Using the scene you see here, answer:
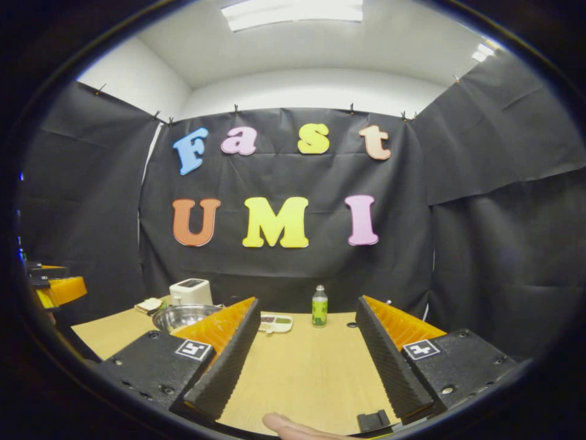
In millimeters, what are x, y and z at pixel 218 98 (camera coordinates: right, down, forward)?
(-670, -1206, 1317)

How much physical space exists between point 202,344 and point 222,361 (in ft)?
0.04

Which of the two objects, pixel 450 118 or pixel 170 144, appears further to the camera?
pixel 170 144

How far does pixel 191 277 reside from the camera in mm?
978

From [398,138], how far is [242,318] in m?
1.42

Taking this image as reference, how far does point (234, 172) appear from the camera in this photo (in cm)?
110.9

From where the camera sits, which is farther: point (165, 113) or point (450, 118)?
point (165, 113)

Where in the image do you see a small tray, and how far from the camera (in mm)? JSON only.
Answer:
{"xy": [274, 322], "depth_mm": 724}

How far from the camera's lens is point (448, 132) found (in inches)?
29.39

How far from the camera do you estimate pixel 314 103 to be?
133.7cm

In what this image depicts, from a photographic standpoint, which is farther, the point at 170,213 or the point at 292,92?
the point at 292,92

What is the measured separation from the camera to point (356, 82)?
1.46 m

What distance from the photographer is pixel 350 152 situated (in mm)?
1133

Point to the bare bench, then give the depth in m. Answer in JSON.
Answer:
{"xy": [304, 372], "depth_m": 0.383}

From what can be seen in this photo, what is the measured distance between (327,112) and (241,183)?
85.4 centimetres

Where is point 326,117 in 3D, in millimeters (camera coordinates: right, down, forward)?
(229, -838, 1217)

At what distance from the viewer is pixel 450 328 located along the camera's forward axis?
0.61 metres

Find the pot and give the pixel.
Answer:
(182, 316)

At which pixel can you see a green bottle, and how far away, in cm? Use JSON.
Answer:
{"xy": [319, 305], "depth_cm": 69.2}

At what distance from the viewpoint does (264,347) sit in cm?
53.5

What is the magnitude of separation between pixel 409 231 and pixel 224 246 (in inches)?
41.47
